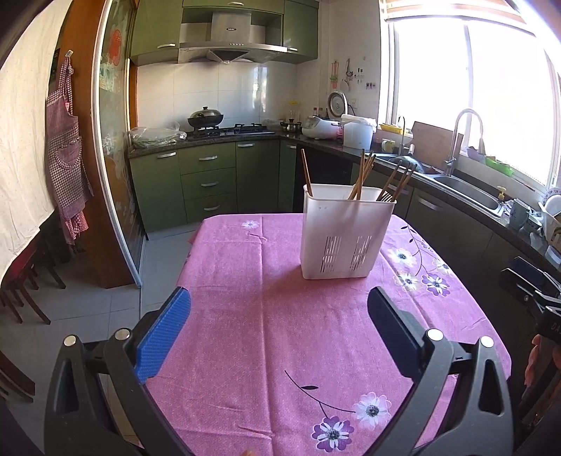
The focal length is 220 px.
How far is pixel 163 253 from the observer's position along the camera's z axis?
1547 millimetres

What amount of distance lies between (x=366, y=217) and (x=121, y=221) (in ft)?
4.479

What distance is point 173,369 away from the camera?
0.213 meters

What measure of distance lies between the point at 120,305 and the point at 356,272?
139.7 cm

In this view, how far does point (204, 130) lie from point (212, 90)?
0.506 m

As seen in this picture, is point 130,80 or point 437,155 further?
point 130,80

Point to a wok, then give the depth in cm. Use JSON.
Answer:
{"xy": [206, 118], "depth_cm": 155.6}

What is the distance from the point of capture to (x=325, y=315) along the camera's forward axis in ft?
1.014

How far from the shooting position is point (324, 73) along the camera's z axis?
67.03 inches

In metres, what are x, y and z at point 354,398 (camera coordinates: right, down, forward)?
(0.092, 0.204, 0.190)

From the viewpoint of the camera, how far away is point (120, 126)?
1.131 m

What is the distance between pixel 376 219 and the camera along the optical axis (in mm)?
312

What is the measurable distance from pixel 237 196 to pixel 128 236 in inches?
39.48

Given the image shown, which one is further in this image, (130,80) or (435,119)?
(130,80)

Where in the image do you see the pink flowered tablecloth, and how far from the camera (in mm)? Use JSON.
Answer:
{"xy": [267, 302], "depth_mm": 332}

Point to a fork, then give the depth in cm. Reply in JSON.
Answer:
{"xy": [386, 196], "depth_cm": 32.6}

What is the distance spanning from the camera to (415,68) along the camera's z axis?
1.039 m

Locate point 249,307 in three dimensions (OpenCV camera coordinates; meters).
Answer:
(-0.045, 0.122, 0.320)

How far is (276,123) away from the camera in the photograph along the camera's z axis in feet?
6.819

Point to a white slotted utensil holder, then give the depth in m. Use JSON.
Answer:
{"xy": [345, 233], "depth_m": 0.324}

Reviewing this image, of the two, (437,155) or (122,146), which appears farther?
(122,146)
